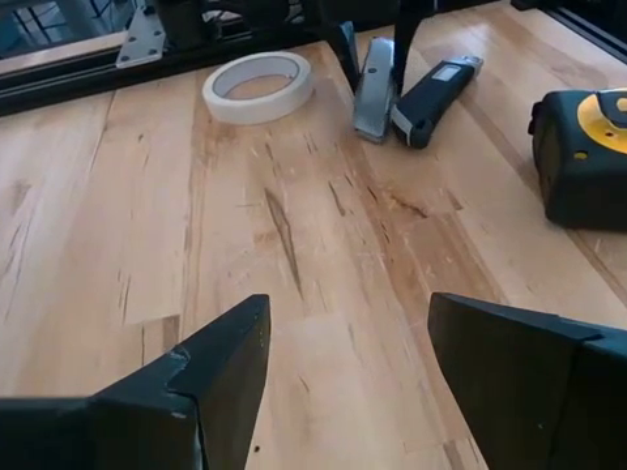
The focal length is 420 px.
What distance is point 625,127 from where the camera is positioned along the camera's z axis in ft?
0.674

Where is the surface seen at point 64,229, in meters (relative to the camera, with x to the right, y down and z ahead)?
(-0.182, -0.004, 0.310)

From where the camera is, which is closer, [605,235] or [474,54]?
[605,235]

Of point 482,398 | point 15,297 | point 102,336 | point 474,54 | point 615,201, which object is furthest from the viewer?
point 474,54

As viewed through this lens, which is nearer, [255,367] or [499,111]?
[255,367]

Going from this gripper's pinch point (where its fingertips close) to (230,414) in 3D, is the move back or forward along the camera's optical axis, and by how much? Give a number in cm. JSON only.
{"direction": "back", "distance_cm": 3.8}

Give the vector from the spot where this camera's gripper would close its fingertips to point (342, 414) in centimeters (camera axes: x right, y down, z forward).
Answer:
(0.1, 6.0, 7.7)

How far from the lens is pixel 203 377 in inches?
2.45

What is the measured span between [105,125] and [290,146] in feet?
0.660

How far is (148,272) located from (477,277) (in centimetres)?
19.6

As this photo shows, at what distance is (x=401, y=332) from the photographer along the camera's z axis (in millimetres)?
209

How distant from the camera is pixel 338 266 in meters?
0.243

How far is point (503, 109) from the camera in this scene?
0.320 m

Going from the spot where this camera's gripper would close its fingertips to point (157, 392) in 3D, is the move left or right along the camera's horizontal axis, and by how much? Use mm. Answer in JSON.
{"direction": "left", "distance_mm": 33}

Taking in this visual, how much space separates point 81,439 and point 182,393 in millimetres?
23

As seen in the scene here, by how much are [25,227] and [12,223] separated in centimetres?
1.6

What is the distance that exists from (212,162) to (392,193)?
0.483 ft

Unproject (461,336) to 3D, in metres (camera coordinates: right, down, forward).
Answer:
(0.032, 0.022, 0.092)

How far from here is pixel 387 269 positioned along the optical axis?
0.237m

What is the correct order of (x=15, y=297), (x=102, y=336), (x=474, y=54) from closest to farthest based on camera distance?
(x=102, y=336)
(x=15, y=297)
(x=474, y=54)

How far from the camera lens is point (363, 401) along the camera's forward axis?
189 mm

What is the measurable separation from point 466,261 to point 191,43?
0.373m

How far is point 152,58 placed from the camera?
17.52 inches

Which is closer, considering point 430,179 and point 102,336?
point 102,336

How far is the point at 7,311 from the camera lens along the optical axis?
0.863 feet

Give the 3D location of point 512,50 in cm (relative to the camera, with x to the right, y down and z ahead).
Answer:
(17.9, -16.6, 37.7)

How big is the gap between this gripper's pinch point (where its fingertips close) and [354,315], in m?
0.114
